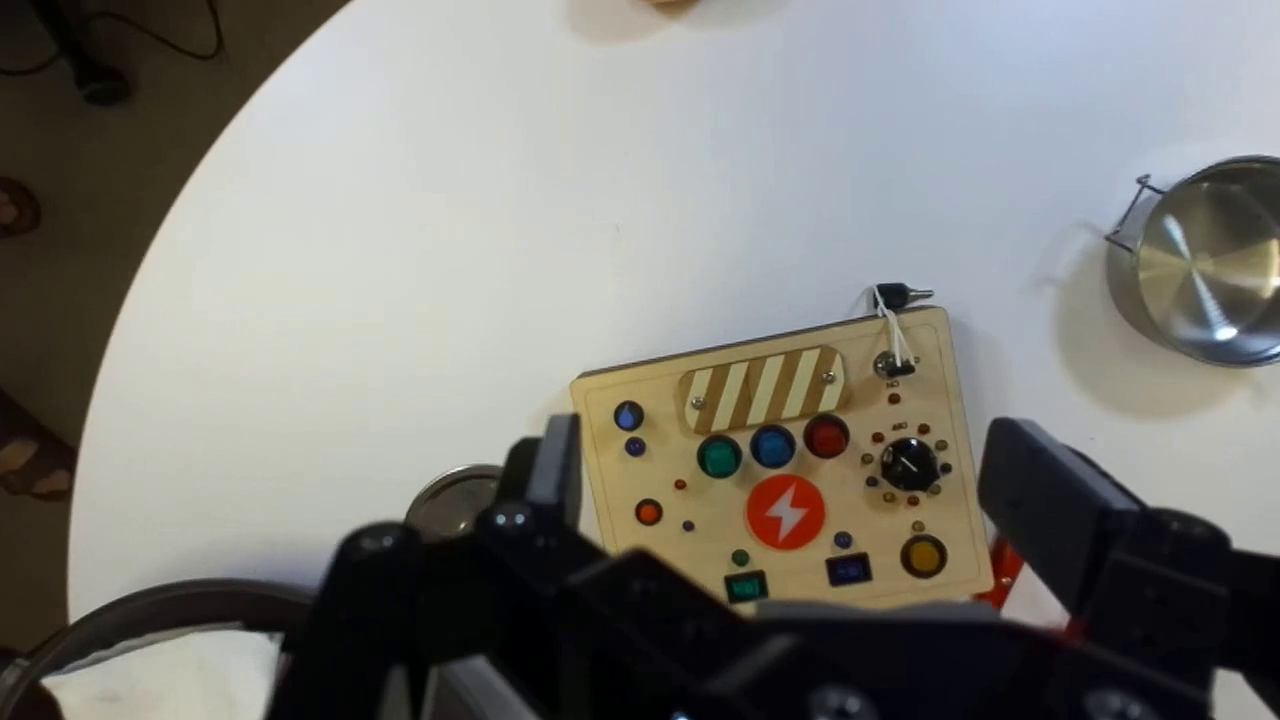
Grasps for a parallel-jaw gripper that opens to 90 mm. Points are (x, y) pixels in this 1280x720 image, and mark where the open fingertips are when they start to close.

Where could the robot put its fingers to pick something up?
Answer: [[843, 354], [948, 360]]

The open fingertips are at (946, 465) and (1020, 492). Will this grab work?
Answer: No

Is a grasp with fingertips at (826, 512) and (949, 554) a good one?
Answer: No

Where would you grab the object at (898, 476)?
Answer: [[872, 458], [948, 471]]

